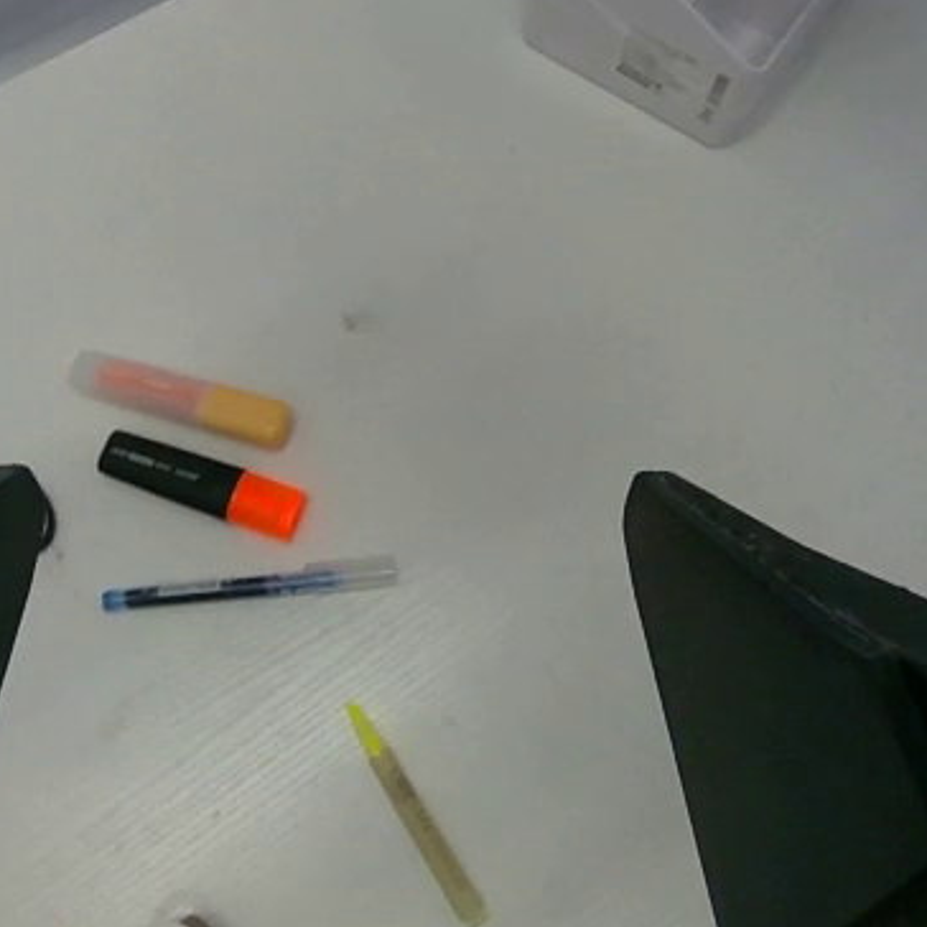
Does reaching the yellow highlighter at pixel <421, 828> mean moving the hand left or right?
Should be right.
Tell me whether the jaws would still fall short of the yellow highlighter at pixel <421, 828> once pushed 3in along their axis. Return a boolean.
false
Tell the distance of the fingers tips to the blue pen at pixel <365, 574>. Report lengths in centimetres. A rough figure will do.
Approximately 34cm.
